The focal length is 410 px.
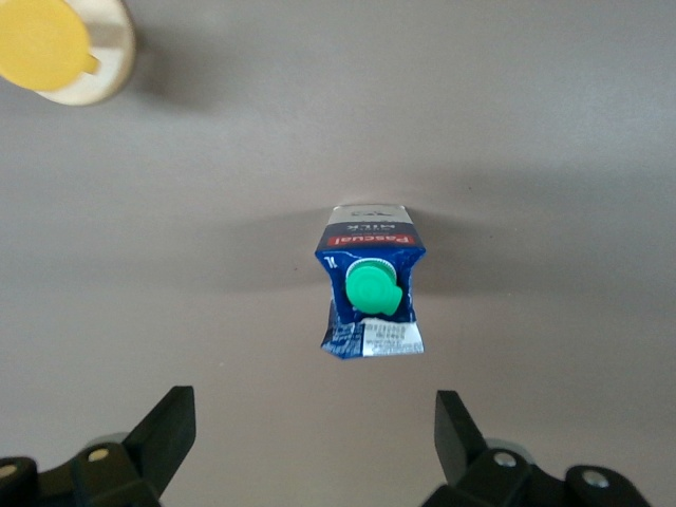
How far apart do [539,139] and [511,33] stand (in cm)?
10.4

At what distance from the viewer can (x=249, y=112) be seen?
0.415m

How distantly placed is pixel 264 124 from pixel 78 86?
0.168m

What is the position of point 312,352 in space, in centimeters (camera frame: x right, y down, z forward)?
(-3.4, 11.1, 48.4)

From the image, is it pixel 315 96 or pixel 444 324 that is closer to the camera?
pixel 315 96

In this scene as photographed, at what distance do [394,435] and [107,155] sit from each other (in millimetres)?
464

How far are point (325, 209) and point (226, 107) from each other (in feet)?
0.474

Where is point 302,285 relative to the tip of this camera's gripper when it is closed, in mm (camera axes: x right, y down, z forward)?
(-33, -31, 298)

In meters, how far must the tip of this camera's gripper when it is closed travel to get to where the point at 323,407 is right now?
0.360

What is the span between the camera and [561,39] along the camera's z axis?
0.384 metres

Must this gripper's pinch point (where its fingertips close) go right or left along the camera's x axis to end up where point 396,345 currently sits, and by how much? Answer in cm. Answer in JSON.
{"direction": "right", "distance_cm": 4.5}

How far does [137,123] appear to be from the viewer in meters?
0.423

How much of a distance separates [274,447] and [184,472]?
0.131 m

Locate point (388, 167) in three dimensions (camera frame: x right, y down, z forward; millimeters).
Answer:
(48, -94, 423)

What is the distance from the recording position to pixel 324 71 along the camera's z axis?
0.401 metres

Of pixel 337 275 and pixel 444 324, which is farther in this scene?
pixel 444 324

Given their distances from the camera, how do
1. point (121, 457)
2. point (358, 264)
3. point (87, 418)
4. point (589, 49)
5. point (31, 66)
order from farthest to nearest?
1. point (87, 418)
2. point (589, 49)
3. point (31, 66)
4. point (358, 264)
5. point (121, 457)

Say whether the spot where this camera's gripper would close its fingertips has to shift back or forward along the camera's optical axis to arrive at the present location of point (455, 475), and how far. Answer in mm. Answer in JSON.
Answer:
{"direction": "back", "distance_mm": 73}

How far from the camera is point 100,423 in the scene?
0.525m

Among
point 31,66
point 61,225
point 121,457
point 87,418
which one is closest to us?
point 121,457

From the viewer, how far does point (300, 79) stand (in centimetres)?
40.4

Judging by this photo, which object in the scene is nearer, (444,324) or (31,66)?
(31,66)

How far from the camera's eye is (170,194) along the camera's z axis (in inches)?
17.36

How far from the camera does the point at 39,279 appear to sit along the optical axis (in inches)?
18.70

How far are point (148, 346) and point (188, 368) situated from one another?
0.178ft

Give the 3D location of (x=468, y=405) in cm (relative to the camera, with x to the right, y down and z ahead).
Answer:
(15.4, 17.8, 49.2)

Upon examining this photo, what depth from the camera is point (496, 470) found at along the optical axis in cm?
10.0
